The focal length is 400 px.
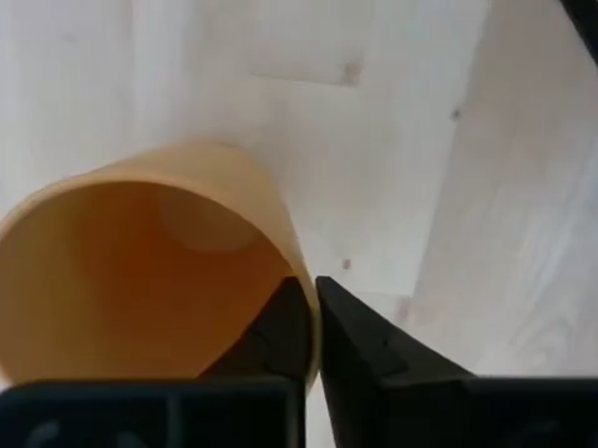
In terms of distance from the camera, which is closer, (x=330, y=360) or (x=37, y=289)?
(x=330, y=360)

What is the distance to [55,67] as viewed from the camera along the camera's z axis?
6.13 inches

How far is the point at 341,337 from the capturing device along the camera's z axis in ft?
0.246

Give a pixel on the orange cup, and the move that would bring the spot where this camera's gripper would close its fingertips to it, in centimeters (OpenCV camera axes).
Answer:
(121, 286), offset (-6.6, 0.2, 3.0)

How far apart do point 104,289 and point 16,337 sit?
0.035 m

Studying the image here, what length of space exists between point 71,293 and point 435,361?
0.104 metres

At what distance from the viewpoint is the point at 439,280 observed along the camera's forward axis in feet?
0.682

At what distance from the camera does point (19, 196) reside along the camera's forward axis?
17.2 cm

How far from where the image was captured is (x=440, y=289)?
0.210 meters

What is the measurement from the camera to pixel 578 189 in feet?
0.649

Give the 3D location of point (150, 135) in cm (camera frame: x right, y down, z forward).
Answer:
(-6.4, -3.8, 16.9)

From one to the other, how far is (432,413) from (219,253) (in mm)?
153

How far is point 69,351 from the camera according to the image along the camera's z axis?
4.31 inches

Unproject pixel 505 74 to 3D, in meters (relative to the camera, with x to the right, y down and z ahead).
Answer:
(0.086, -0.063, 0.175)

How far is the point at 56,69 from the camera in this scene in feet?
0.512

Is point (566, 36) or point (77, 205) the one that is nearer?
point (77, 205)

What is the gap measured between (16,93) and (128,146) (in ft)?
0.159

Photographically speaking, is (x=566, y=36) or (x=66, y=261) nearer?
(x=66, y=261)
